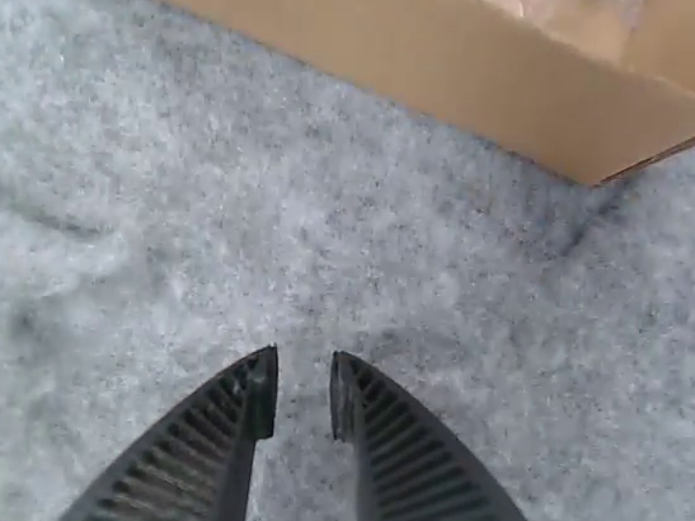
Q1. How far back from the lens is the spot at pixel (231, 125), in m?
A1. Along the camera's viewing axis, the spot at pixel (231, 125) is 0.150 metres out.

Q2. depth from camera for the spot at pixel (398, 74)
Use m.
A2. The spot at pixel (398, 74) has a depth from the camera of 0.139 metres.

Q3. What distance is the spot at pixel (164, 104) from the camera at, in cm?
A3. The distance between the lens and the spot at pixel (164, 104) is 14.9 centimetres.

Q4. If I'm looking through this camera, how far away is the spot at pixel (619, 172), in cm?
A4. The depth of the spot at pixel (619, 172) is 14.1 centimetres.

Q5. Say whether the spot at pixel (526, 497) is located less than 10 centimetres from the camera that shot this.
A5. No.

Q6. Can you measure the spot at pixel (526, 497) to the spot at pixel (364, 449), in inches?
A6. In the real scene, the spot at pixel (526, 497) and the spot at pixel (364, 449) are separated by 2.5 inches, point to point.

